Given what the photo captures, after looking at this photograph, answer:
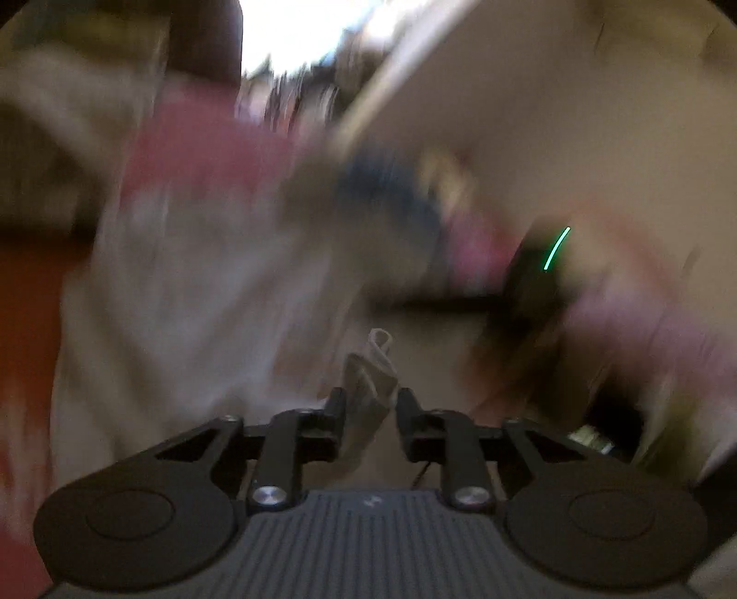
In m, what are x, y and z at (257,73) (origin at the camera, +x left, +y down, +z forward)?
(0.806, -1.715, 1.927)

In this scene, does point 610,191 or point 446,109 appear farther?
point 446,109

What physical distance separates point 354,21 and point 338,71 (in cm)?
54.3

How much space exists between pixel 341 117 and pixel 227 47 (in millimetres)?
1037

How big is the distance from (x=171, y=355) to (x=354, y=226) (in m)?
0.334

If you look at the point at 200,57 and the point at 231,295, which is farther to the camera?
the point at 200,57

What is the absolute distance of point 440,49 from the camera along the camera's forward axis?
1.446m

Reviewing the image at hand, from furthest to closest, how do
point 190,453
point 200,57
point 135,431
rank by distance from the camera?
point 200,57 > point 135,431 > point 190,453

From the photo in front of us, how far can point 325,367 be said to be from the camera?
329 millimetres

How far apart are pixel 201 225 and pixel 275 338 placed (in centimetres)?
15.4

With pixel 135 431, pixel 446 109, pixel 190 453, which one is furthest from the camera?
pixel 446 109

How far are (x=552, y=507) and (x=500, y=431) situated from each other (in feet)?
0.125

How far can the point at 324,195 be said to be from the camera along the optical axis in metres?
0.509

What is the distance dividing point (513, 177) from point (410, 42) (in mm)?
974

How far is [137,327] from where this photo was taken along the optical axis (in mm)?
231

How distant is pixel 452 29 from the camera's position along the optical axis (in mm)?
1351

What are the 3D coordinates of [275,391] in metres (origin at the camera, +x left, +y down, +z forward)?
(0.079, 0.066, 0.275)

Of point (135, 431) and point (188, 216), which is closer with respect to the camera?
point (135, 431)

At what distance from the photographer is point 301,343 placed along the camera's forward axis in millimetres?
332

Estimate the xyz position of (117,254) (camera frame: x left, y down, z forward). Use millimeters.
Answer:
(211, -49, 227)

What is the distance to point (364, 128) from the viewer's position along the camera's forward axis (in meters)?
1.735

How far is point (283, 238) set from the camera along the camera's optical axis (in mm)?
426

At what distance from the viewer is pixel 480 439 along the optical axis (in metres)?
0.087
